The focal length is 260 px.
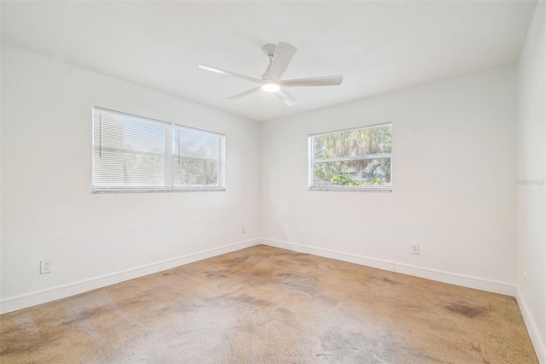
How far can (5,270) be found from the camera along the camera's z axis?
2311 millimetres

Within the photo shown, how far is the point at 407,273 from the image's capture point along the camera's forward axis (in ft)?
10.8

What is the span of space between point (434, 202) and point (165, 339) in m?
3.16

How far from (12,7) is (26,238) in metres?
1.93

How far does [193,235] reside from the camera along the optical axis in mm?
3873

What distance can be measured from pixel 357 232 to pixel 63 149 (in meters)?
3.76

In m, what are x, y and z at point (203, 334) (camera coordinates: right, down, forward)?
(-0.53, 1.17, 1.97)

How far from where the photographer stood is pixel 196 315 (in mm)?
2260

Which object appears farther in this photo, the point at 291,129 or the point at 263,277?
the point at 291,129

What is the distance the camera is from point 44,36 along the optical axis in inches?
86.7

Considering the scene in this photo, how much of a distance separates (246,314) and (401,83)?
124 inches

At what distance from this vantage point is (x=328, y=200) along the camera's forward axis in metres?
4.13

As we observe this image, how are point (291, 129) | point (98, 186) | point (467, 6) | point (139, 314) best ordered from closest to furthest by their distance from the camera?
1. point (467, 6)
2. point (139, 314)
3. point (98, 186)
4. point (291, 129)

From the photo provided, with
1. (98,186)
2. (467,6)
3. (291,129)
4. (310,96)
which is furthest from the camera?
(291,129)

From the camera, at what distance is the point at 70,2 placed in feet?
5.91

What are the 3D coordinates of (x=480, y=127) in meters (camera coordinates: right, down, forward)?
(2.29, -0.60, 2.83)

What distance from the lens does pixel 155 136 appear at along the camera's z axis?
3492mm

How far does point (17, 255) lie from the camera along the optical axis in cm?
237

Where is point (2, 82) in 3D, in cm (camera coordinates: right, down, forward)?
(-243, -89, 230)

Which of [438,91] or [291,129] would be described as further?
[291,129]

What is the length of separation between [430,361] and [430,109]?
2.70 meters

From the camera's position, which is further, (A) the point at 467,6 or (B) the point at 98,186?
(B) the point at 98,186

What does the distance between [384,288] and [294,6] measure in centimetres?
285
